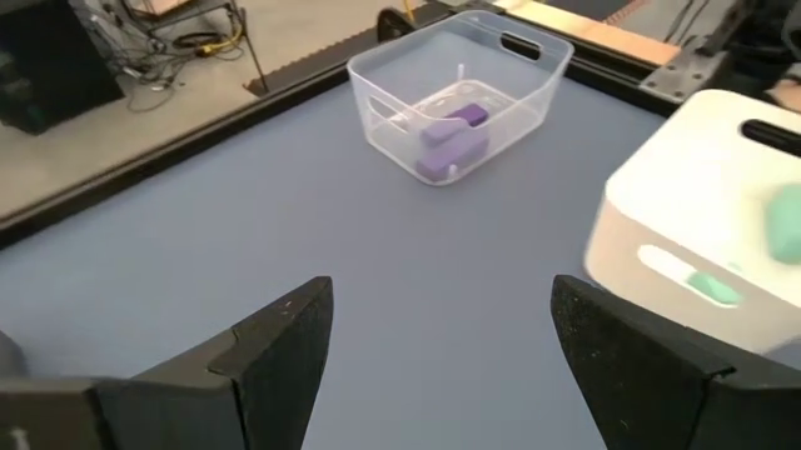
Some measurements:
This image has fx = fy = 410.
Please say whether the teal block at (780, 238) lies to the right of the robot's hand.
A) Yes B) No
A
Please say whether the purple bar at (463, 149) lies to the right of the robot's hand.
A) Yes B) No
A
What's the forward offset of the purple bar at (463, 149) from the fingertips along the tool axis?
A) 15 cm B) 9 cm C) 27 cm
C
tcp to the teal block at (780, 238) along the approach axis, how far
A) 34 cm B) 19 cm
B
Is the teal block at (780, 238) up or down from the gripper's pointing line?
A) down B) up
A
